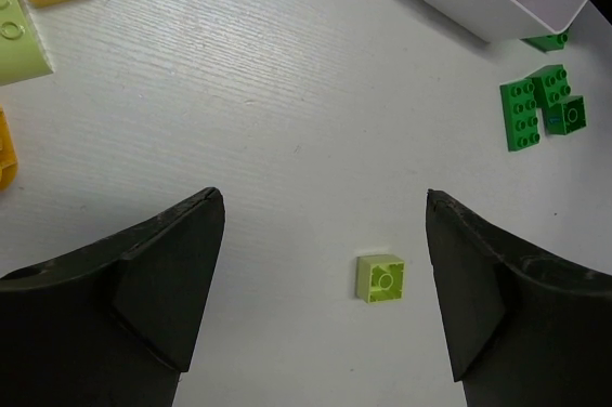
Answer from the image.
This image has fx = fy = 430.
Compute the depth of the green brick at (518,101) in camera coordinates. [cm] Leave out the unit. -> 39.3
